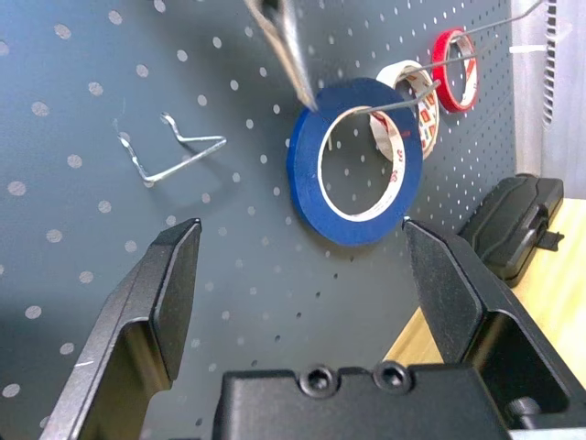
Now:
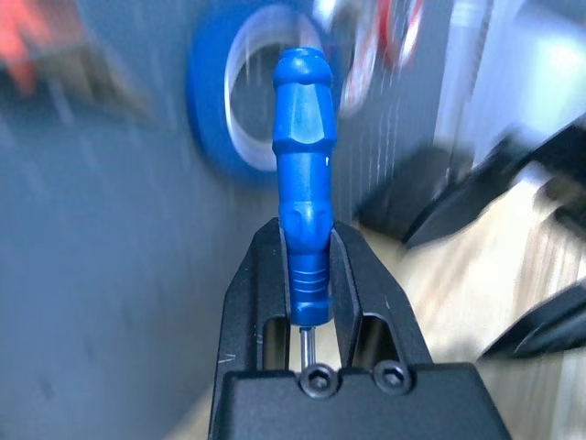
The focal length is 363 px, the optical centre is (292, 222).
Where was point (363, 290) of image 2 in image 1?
on the gripper
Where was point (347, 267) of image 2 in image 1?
on the gripper
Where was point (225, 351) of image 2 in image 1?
on the gripper
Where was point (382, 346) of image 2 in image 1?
on the gripper
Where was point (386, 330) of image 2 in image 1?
on the gripper
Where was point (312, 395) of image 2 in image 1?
on the gripper
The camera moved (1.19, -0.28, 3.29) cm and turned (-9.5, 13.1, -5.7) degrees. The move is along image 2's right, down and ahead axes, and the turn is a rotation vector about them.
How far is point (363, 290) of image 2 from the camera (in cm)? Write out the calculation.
Match in image 1: it moves with the camera, so can't triangulate
Estimated depth ≈ 9.1 cm
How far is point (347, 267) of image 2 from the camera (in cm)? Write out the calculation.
Match in image 1: it moves with the camera, so can't triangulate
Estimated depth ≈ 9.9 cm
